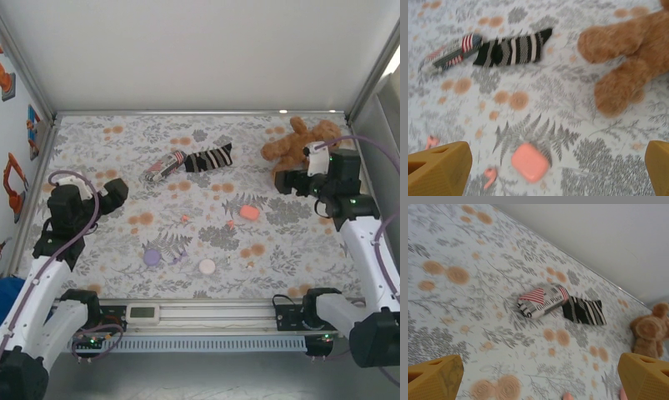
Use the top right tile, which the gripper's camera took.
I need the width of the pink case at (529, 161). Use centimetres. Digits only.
5.9

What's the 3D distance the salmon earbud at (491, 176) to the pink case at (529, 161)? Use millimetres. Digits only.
72

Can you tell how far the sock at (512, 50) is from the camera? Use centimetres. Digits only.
41.7

